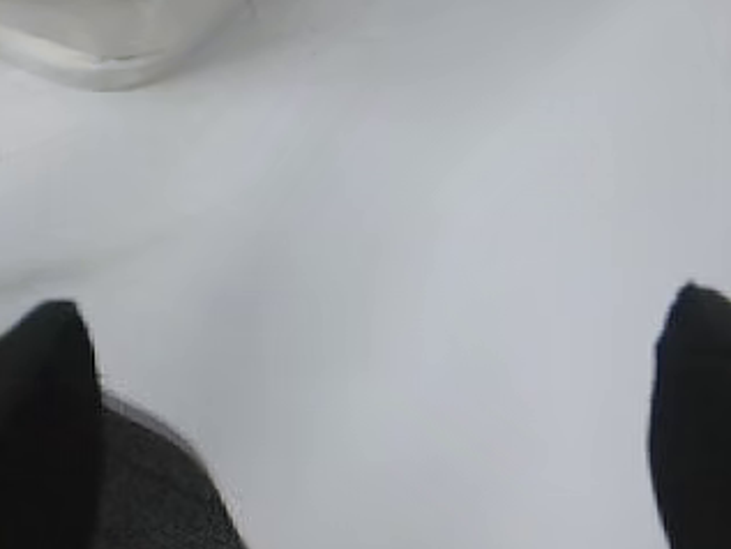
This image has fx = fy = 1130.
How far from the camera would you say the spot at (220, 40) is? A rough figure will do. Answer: It's about 17 inches away.
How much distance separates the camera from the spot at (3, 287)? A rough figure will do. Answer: Roughly 15 inches.
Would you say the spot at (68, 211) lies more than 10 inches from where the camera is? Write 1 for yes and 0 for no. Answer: 1
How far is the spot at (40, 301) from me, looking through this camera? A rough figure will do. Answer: Looks like 15 inches.
